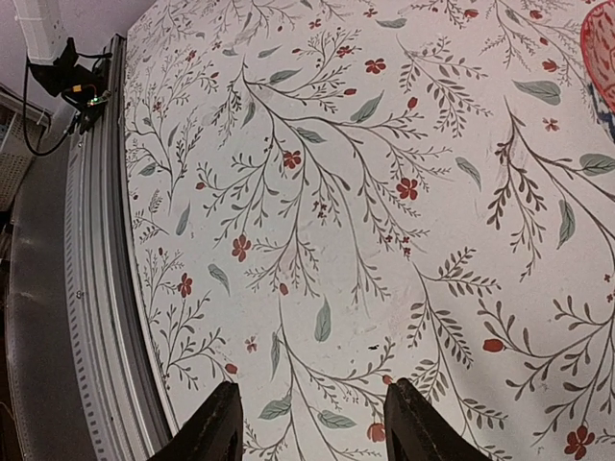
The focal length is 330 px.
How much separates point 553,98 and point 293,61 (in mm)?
210

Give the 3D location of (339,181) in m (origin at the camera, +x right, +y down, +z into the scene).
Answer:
(0.020, -0.031, 0.211)

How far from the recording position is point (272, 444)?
18.1cm

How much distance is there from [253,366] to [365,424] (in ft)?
0.273

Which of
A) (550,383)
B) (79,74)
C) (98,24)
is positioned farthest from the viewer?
(98,24)

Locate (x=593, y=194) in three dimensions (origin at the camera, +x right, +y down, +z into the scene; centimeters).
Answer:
(15.9, -1.9, 13.5)

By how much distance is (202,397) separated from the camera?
21.5 cm

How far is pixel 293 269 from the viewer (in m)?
0.209

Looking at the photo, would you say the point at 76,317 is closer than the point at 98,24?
Yes

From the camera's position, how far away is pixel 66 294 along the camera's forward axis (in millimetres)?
351

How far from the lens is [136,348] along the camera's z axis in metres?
0.268

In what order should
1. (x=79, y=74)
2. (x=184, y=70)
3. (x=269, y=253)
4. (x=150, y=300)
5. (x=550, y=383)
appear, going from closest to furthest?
(x=550, y=383) → (x=269, y=253) → (x=150, y=300) → (x=184, y=70) → (x=79, y=74)

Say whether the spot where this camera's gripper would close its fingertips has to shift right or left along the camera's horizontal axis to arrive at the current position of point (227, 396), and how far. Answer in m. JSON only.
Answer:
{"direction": "left", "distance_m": 0.025}

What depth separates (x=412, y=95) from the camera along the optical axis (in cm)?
20.2

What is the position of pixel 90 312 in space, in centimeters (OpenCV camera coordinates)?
(-25.1, 9.7, 31.1)

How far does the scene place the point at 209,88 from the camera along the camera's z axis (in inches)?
12.16

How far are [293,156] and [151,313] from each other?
0.184 meters

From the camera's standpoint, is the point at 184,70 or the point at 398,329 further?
the point at 184,70

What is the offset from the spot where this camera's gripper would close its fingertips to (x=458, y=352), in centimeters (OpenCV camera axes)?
(7.7, 1.3, 5.8)

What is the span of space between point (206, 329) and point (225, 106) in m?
0.199

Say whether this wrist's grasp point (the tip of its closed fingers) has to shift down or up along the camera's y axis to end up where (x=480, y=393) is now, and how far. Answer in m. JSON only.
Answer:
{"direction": "down", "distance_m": 0.034}

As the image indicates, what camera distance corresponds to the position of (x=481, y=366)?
143 millimetres

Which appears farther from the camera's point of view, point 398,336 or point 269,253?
point 269,253

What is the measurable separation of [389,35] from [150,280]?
294mm

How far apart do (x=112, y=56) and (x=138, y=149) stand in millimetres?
377

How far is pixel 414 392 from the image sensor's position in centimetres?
8.0

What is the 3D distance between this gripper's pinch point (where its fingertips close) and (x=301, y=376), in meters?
0.101
